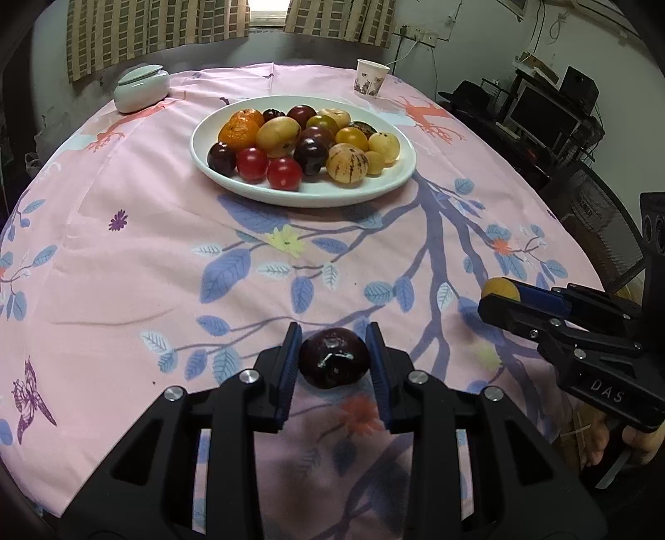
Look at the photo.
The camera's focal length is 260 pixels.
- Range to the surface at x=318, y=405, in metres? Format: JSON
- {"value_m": 0.128}
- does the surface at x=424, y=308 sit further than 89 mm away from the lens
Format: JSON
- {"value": true}
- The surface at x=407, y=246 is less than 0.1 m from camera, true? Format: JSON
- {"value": false}
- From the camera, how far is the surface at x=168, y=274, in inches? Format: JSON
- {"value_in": 6.3}
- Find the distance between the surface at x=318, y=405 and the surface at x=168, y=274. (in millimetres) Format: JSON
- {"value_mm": 136}
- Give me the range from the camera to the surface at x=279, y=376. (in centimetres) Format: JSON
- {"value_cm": 8.1}
